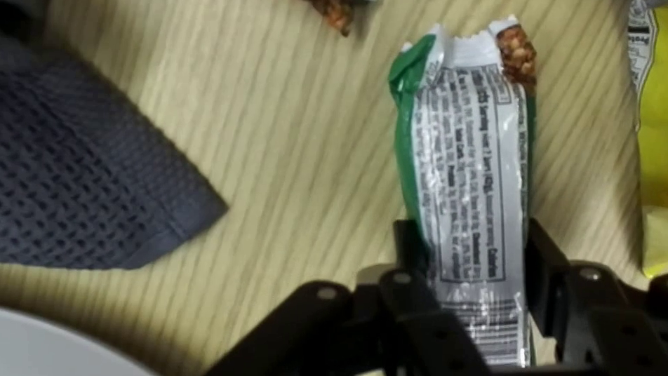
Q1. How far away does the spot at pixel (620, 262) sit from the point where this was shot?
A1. about 0.166 m

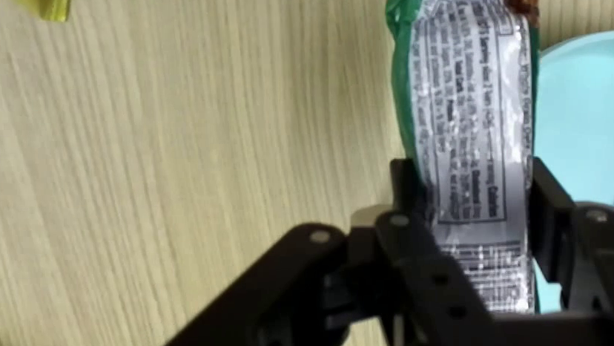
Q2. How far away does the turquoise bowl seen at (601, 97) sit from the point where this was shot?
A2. about 0.250 m

